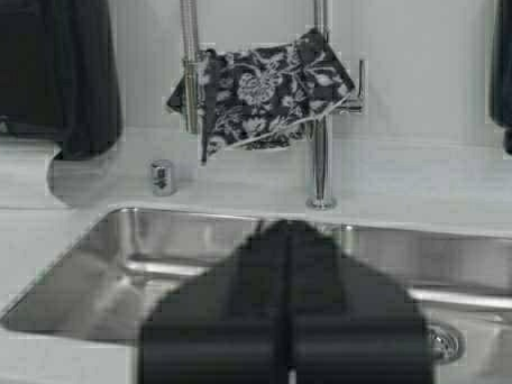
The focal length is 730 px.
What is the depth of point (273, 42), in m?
1.140
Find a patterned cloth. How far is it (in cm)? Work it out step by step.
Position in the image: (261, 92)
Opposite edges: (198, 108), (349, 78)
Apparent span = sqrt((349 - 198)^2 + (108 - 78)^2) = 154 px
True span ≈ 22.6 cm
Depth = focal length * true span / apparent span = 730 * 22.6 / 154 = 107.1 cm
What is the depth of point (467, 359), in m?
1.012
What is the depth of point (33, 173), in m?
1.108
